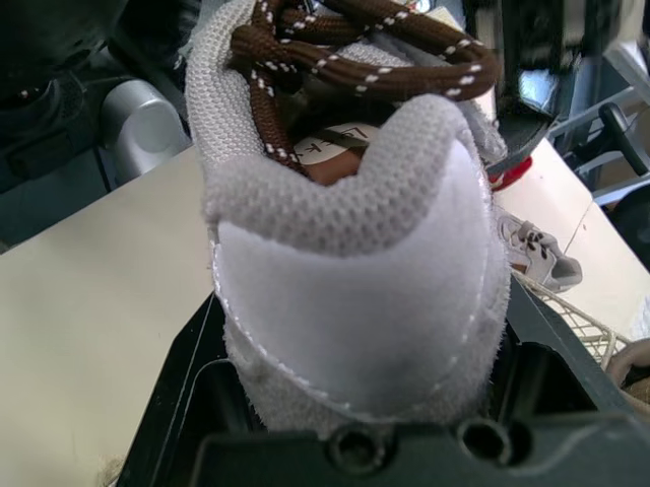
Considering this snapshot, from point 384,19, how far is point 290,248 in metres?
0.04

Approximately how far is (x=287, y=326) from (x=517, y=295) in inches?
1.74

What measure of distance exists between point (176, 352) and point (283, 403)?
22mm

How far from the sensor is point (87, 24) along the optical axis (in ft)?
0.75

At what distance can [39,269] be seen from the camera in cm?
27.2

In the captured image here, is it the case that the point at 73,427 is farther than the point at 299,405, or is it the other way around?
the point at 73,427

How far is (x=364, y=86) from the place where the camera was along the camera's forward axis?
6.4cm

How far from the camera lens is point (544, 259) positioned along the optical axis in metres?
0.44

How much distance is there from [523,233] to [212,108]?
1.496ft

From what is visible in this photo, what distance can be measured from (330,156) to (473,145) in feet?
0.08

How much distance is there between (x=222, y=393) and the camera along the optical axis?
6.6cm

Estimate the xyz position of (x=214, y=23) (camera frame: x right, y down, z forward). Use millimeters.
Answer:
(-20, -40, 71)

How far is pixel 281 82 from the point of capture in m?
0.07

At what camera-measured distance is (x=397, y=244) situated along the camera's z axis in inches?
2.26

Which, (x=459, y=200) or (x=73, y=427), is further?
(x=73, y=427)

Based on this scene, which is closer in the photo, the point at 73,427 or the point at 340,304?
the point at 340,304

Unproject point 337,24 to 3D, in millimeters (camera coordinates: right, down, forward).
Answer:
(2, -39, 70)

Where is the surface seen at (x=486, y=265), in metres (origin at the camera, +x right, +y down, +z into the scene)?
(0.026, 0.004, 0.064)

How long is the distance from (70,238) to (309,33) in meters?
0.28

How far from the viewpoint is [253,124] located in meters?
0.07

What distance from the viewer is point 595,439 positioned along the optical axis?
0.169 feet
